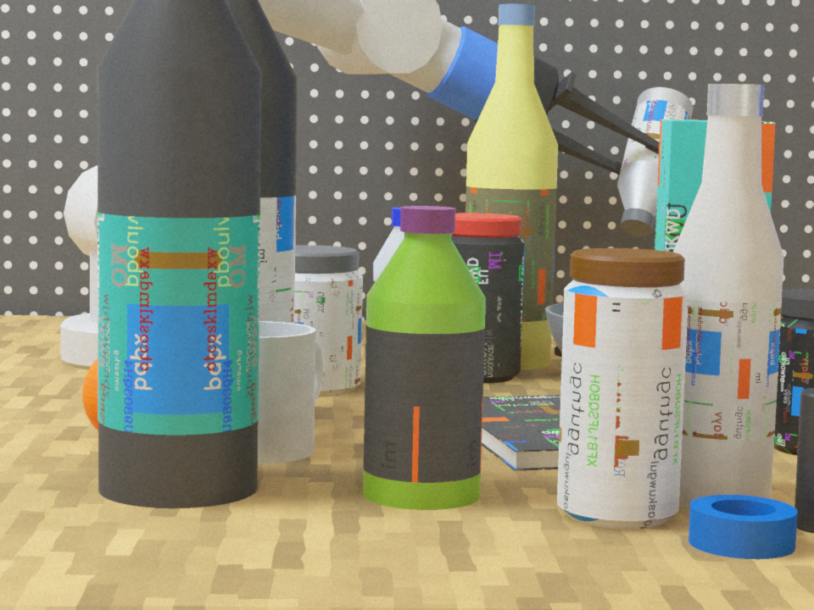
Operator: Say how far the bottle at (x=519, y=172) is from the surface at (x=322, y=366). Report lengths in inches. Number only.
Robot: 13.0
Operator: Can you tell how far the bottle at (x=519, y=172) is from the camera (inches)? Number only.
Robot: 50.4
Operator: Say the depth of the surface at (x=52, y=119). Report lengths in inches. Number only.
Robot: 61.0
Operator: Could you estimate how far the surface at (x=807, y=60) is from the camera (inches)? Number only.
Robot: 62.1
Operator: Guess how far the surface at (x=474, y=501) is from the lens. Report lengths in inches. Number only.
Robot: 33.8
